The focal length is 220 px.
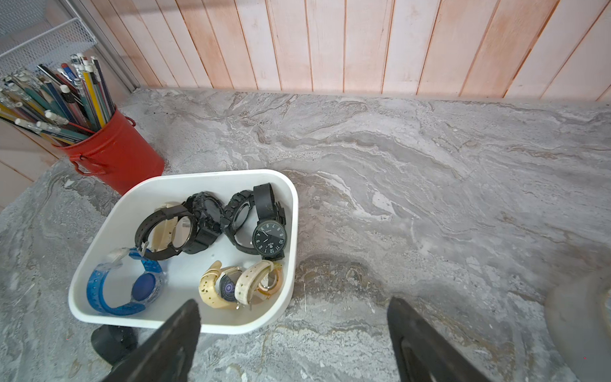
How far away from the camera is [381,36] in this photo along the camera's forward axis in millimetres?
374

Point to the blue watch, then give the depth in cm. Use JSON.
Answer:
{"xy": [143, 286], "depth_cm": 26.4}

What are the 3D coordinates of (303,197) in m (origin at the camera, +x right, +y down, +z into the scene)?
(-0.005, 0.008, 0.327)

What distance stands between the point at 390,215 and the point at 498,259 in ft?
0.375

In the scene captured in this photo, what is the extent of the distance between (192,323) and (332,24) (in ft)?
1.469

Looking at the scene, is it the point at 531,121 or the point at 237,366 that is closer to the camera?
the point at 237,366

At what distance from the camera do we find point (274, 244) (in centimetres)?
25.8

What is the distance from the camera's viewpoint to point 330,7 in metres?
0.368

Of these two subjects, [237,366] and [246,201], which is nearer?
[237,366]

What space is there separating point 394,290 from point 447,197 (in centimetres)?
13.8

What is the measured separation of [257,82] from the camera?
51.5cm

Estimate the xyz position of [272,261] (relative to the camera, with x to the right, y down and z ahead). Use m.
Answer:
(-0.039, 0.076, 0.255)

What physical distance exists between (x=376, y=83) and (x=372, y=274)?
13.17 inches

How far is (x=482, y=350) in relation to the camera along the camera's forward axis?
211mm

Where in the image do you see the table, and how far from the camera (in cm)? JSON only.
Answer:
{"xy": [404, 196], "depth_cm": 30.6}

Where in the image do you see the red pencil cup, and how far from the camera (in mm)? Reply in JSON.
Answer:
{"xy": [120, 162], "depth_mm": 334}

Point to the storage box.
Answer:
[239, 325]

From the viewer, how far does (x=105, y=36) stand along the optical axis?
547mm

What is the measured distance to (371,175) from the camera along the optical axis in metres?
0.331

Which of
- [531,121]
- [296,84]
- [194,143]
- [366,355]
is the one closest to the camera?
[366,355]

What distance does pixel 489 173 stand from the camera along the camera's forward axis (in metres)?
0.308
